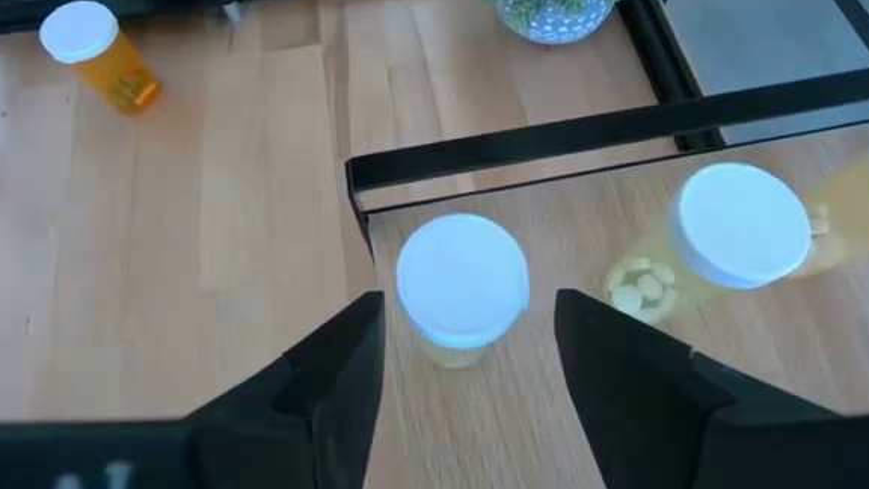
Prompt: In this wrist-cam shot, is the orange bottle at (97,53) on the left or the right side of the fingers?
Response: left

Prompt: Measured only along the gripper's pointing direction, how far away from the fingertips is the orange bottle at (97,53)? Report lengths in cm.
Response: 23.7 cm

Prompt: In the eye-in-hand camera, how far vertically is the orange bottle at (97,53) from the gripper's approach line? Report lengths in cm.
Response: 5.3 cm up

